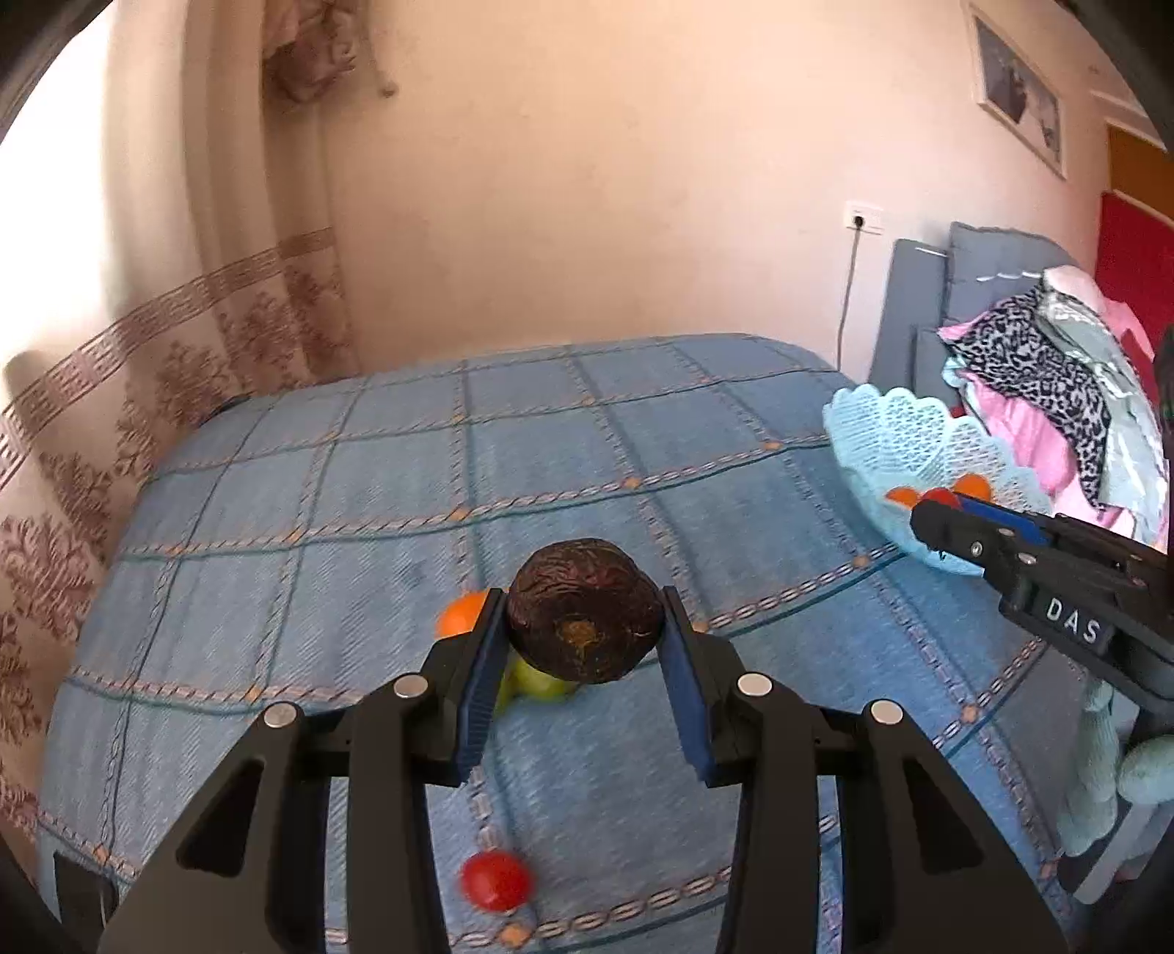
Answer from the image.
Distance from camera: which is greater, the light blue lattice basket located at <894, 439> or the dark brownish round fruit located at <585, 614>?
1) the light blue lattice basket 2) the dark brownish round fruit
1) the light blue lattice basket
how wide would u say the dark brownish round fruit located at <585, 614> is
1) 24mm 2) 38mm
2) 38mm
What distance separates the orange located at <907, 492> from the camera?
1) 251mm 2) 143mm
1) 251mm
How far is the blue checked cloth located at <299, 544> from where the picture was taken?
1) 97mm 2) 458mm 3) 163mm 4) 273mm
4) 273mm
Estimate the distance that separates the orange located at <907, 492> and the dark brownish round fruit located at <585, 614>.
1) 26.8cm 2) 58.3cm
1) 26.8cm
